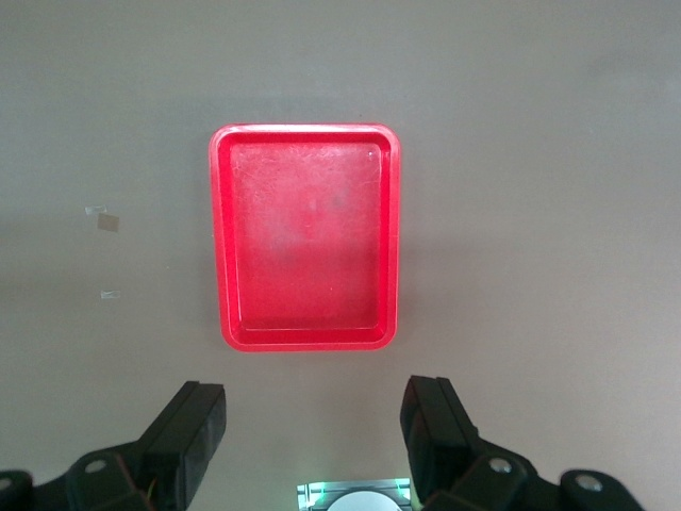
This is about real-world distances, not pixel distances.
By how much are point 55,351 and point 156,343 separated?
162 millimetres

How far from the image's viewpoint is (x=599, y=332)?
66.6 cm

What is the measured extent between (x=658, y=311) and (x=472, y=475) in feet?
2.288

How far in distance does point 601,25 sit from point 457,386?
0.575 metres

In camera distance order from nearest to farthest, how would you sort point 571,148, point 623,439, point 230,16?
point 230,16 < point 571,148 < point 623,439

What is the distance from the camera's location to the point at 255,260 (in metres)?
0.625

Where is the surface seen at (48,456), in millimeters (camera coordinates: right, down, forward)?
(-496, 335, 687)

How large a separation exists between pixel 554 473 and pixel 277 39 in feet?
2.760

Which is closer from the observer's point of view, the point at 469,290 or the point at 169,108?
the point at 169,108

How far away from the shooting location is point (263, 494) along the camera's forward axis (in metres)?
0.715

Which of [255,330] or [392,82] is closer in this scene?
[392,82]

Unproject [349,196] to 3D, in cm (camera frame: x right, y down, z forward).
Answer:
(0.9, -8.9, 60.8)

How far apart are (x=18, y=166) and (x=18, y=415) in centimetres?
40.4

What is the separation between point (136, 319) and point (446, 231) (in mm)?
499

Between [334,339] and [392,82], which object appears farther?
[334,339]

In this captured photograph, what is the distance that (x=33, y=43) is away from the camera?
554 millimetres

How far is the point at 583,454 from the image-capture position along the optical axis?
715 mm

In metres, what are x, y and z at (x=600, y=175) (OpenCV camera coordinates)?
(0.385, -0.123, 0.611)

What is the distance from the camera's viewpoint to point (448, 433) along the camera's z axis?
17.4 centimetres

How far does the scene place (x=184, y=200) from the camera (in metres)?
0.604

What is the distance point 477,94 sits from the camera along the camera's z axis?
58.2 cm

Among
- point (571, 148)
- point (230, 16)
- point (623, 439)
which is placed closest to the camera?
point (230, 16)

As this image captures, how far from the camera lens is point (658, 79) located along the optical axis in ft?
1.914
